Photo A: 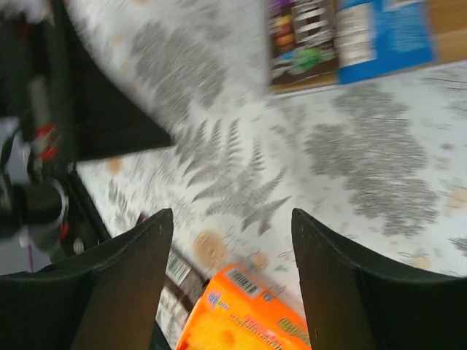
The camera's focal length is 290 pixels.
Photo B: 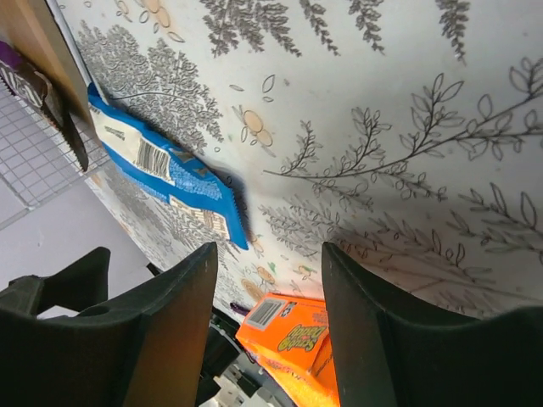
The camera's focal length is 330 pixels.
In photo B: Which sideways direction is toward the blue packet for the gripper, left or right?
Left.
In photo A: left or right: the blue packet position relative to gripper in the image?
Right.
